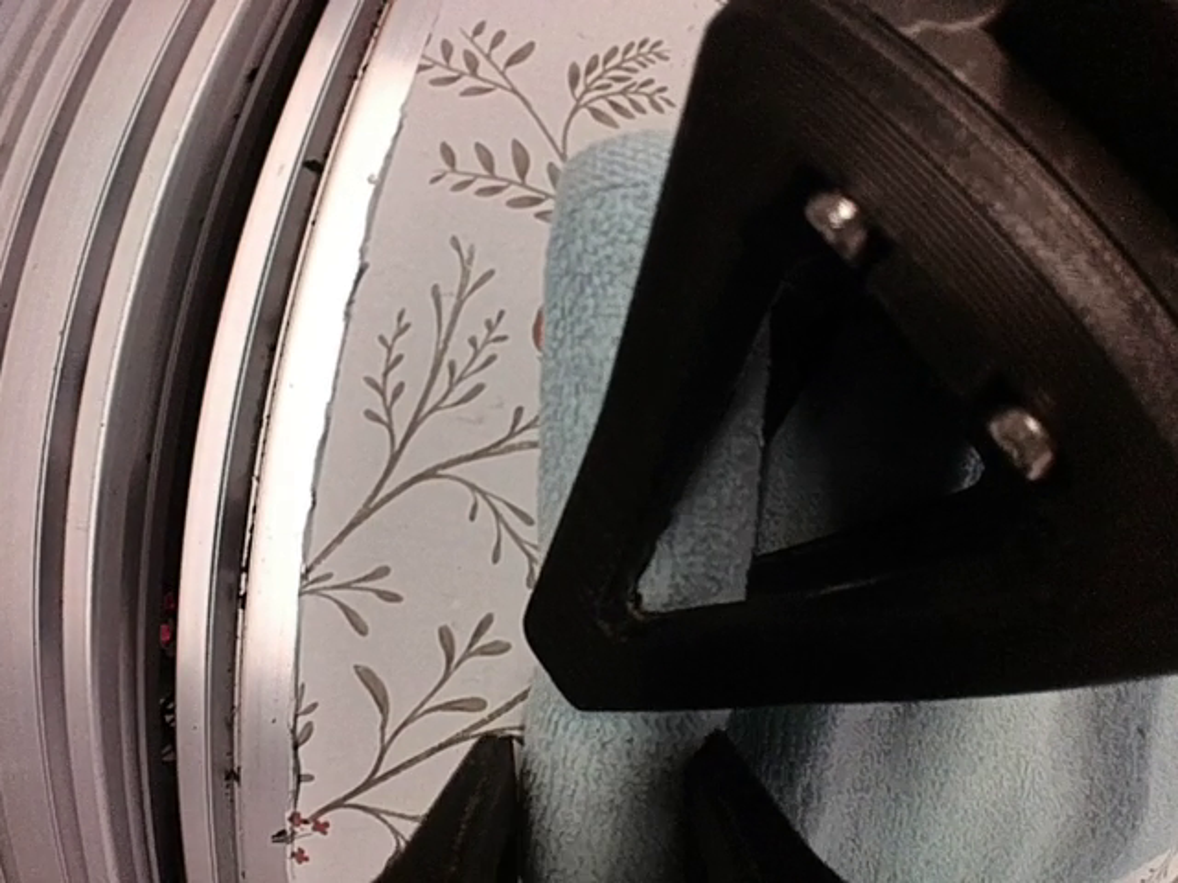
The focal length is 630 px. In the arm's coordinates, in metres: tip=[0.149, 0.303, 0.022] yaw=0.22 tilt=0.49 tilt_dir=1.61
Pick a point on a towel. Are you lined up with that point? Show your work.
Towel: at (1050, 786)
Spot straight below the gripper: (600, 756)
Error right in the image ≈ 0.103 m
Error up in the image ≈ -0.029 m
Image right, in the arm's axes = (cos(yaw), sin(yaw)) = (cos(0.22), sin(0.22)) = (0.976, 0.218)
Image up, in the arm's axes = (-sin(yaw), cos(yaw)) = (-0.218, 0.976)
Move = error right * image right + error up * image up = 0.103 * (0.976, 0.218) + (-0.029) * (-0.218, 0.976) = (0.107, -0.006) m
Goal = tip + move = (0.149, 0.303) + (0.107, -0.006) = (0.256, 0.297) m
Distance to move = sqrt(0.107^2 + (-0.006)^2) = 0.107 m
Lined up (within 0.02 m)? 0.107 >= 0.02, so no
